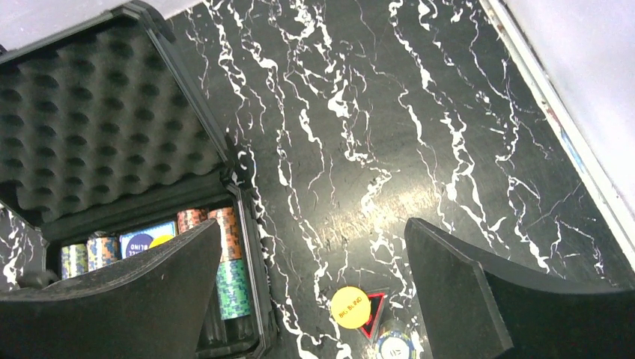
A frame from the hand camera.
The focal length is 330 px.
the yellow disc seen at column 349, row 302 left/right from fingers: Right: 5 centimeters
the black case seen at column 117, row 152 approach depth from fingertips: 22 centimeters
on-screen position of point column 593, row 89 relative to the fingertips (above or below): Above
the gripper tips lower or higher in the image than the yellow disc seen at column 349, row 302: Higher
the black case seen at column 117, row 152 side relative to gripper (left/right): Left
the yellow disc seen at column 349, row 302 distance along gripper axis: 6 centimeters
